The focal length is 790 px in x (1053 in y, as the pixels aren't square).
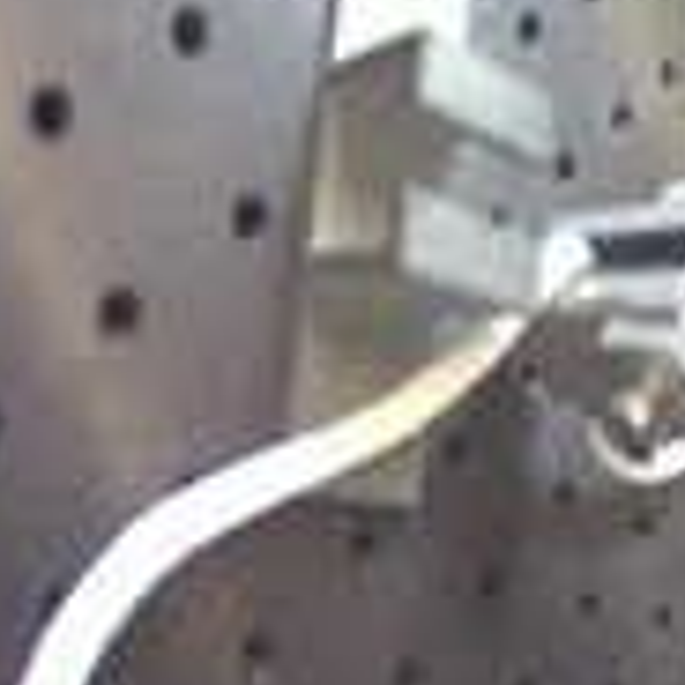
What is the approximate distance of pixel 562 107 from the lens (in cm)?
16.7

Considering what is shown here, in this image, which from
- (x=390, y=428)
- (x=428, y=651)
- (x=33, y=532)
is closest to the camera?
(x=33, y=532)

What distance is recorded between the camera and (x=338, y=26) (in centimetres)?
13.0

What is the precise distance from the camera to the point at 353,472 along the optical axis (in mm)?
135

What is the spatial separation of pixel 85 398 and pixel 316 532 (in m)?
0.045

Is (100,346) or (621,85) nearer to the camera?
(100,346)

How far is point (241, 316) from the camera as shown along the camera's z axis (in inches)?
4.92

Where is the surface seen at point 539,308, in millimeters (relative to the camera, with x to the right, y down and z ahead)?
(33, -4, 128)

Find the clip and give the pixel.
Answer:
(420, 122)

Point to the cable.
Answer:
(234, 510)

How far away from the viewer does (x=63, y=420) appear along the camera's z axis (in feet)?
0.357

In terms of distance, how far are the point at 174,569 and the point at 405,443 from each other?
0.045 metres

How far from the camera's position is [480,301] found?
0.119 m

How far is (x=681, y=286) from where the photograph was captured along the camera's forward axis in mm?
105

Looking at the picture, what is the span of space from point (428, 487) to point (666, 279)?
5.8cm

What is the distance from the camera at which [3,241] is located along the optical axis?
4.06 inches

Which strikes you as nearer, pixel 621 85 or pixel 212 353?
pixel 212 353

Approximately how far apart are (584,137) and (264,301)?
3.40 inches

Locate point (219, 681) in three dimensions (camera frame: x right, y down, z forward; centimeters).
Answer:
(-2.1, 4.2, 12.4)
